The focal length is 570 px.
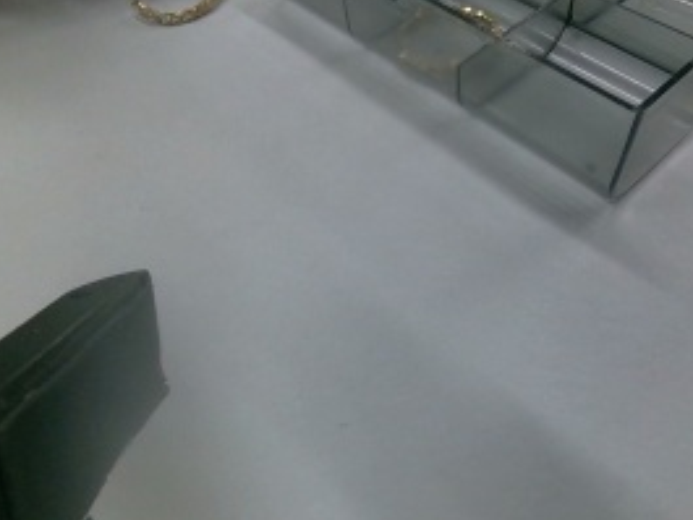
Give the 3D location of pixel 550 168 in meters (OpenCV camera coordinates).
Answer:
(0.068, -0.030, 0.184)

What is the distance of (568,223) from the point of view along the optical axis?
172 mm

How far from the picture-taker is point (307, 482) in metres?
0.144

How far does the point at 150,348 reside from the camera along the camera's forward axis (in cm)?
8.4

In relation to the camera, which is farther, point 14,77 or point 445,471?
point 14,77

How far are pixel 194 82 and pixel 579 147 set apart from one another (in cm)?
15.5

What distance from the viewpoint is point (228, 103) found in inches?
8.93

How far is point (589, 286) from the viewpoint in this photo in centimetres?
16.0

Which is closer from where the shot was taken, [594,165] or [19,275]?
[594,165]

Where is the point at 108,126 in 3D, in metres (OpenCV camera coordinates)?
(-0.093, -0.053, 0.230)

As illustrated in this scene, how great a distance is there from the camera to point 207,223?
195mm

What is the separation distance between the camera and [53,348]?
6.6 cm

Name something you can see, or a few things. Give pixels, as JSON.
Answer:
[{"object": "box", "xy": [618, 100]}]

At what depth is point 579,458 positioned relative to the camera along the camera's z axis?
0.136 m

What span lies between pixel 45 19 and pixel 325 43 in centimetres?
14.4

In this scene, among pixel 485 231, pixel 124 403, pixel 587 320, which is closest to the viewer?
pixel 124 403

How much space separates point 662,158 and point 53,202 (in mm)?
212

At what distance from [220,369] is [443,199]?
0.087 meters
